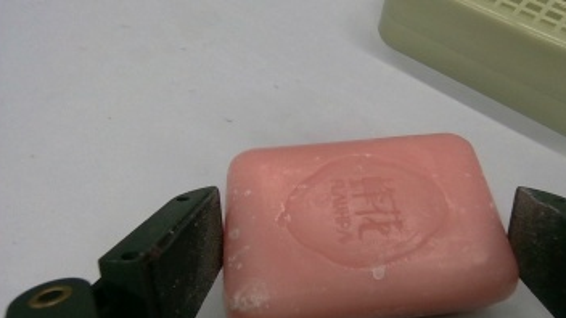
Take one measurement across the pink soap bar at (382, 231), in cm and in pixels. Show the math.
Physical size ≈ 6.5 cm
Edge pixels: (225, 245), (498, 221)
Apparent size = sqrt((498 - 225)^2 + (245 - 221)^2) = 274 px
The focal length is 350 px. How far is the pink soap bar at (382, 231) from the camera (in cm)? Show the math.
Depth = focal length * physical size / apparent size = 350 * 6.5 / 274 = 8.3 cm
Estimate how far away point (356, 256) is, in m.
0.090
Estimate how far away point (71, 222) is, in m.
0.122
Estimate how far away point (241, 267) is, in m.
0.084
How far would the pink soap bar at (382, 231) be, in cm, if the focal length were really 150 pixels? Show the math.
Depth = focal length * physical size / apparent size = 150 * 6.5 / 274 = 3.6 cm
